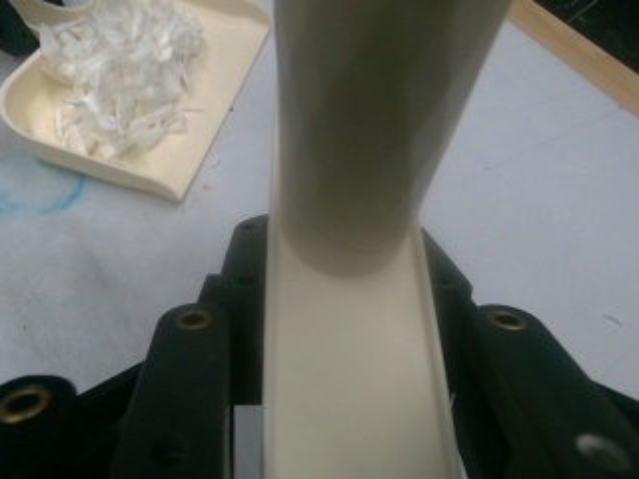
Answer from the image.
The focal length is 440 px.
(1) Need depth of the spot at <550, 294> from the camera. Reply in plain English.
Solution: It's 231 mm away.
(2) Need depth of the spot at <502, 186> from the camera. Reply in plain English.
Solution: It's 268 mm away.
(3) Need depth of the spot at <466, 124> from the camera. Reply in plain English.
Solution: It's 295 mm away.
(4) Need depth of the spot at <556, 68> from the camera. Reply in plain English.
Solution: It's 355 mm away.
